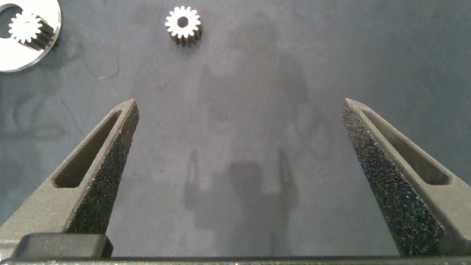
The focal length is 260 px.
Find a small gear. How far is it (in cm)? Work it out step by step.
Position in the image: (183, 20)
Edges: (180, 6), (186, 44)
Apparent size = √((186 - 180)² + (44 - 6)²) = 38 px
Physical size ≈ 4.5 cm
Distance from the camera = focal length × physical size / apparent size = 260 × 4.5 / 38 = 30.8 cm
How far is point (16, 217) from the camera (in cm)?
6.9
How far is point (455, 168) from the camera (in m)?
0.302
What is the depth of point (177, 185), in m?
0.317
